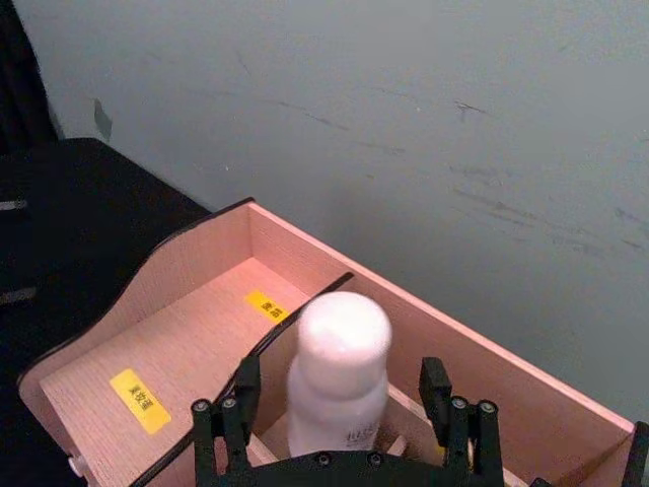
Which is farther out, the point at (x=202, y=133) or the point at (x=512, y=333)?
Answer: The point at (x=202, y=133) is more distant.
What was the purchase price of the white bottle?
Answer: The purchase price of the bottle cannot be determined from the photo.
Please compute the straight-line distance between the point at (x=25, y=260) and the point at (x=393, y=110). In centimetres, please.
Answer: roughly 43.9 centimeters
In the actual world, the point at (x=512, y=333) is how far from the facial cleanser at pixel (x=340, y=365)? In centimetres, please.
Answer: Looks like 23.2 centimeters.
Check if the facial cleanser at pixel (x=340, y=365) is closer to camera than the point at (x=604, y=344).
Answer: yes
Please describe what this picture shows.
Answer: A white bottle stands between two black gripper fingers in a light wooden box with compartments and yellow labels, beside a scuffed grey wall.
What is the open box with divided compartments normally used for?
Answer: Storing and organizing small items
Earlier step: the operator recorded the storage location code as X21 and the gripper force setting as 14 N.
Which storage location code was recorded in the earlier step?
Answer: The recorded storage location code was X21.
